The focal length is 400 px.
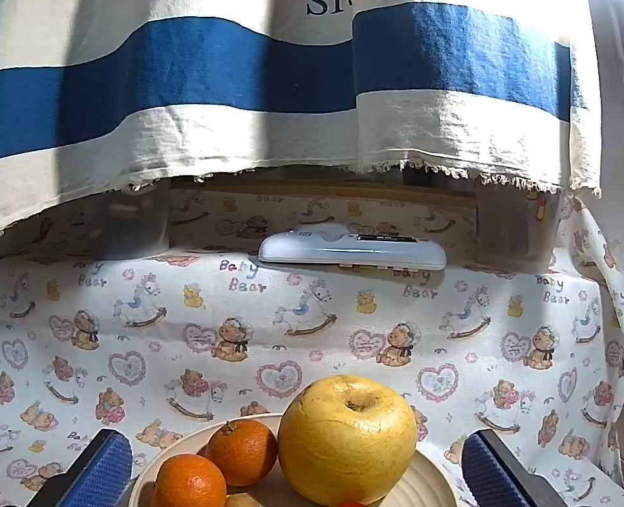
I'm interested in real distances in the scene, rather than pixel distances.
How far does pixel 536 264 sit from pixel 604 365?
5.07 inches

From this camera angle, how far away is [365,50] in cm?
25.0

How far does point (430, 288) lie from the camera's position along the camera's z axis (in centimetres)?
29.8

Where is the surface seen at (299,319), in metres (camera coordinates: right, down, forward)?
(-0.010, 0.050, 0.298)

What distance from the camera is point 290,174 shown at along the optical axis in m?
0.45

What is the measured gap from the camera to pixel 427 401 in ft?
1.00

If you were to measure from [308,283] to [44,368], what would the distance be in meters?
0.26

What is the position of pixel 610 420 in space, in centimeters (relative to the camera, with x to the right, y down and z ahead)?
(27.9, 13.9, 26.6)

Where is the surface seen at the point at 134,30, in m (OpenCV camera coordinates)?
(-0.120, -0.162, 0.228)

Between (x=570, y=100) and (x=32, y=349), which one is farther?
(x=32, y=349)

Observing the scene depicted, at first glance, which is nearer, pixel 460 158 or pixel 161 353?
pixel 460 158

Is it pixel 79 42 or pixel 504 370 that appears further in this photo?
pixel 504 370

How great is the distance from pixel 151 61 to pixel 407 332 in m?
0.27

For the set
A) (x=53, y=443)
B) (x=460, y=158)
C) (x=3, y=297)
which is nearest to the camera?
(x=460, y=158)

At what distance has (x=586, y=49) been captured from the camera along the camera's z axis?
21.8 centimetres

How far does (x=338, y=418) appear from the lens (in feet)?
0.68

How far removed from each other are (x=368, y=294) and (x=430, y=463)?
5.18 inches

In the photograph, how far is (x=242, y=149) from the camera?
0.900 feet

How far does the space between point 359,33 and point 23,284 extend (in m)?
0.34

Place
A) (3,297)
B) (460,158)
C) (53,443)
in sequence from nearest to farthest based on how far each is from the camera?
1. (460,158)
2. (53,443)
3. (3,297)

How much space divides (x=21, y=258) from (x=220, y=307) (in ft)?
0.70

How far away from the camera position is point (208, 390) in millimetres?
304

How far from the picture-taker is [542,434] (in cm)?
27.5
